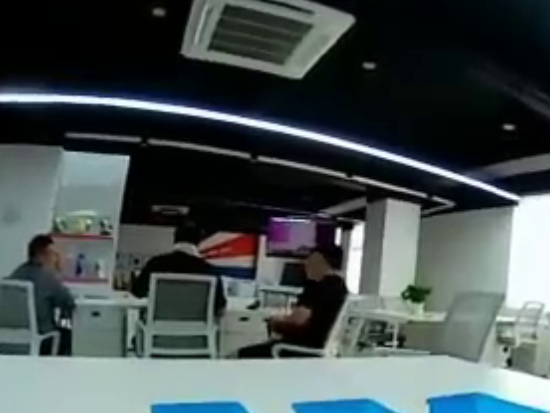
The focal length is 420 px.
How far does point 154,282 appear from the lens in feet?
8.214

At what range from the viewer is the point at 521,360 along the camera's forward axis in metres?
3.540

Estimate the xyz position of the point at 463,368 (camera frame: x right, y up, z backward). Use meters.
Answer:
(0.547, -0.475, -1.086)

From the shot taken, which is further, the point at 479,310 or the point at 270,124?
the point at 270,124

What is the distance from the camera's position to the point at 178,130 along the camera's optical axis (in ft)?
15.355

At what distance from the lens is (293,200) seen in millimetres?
5434

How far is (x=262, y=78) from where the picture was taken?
11.020 ft

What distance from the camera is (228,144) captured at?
4844 millimetres

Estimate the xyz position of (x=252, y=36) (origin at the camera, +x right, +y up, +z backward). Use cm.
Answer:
(-22.0, 106.3, -253.5)

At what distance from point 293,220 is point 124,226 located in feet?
9.670

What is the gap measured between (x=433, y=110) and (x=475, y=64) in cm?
80.1

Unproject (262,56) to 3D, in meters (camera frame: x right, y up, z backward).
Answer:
(-0.153, 1.003, -2.749)

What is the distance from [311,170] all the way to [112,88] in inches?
98.29

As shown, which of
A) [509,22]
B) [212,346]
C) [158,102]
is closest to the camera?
[509,22]

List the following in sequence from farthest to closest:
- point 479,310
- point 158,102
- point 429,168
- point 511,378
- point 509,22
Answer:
point 429,168 → point 158,102 → point 509,22 → point 479,310 → point 511,378

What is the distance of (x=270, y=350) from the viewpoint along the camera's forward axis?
234.5cm

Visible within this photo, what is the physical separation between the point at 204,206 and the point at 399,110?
9.469ft

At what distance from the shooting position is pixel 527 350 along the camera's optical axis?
3.520 m

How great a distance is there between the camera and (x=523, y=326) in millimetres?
3669

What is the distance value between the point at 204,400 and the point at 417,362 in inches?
29.82

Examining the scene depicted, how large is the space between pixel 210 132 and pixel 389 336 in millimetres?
2907

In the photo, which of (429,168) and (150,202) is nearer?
(429,168)

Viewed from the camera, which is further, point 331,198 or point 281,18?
point 331,198
